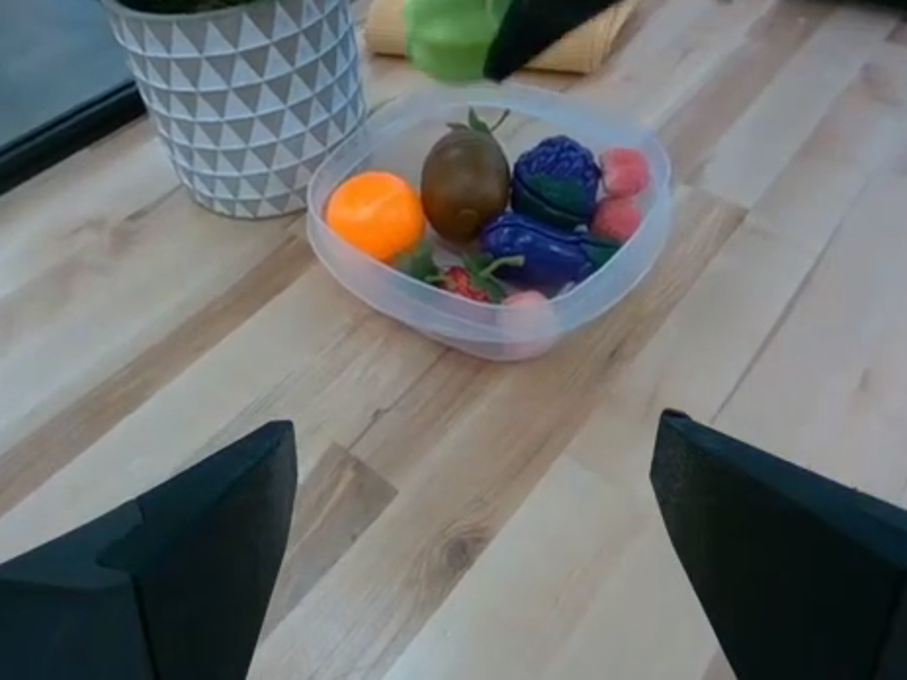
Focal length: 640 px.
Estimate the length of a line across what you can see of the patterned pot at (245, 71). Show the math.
True span: about 12.3 cm
Edges: (146, 106), (363, 92)
Apparent span = sqrt((363 - 146)^2 + (106 - 92)^2) = 217 px
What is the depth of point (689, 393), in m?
0.296
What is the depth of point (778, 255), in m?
0.347
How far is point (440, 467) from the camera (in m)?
0.283
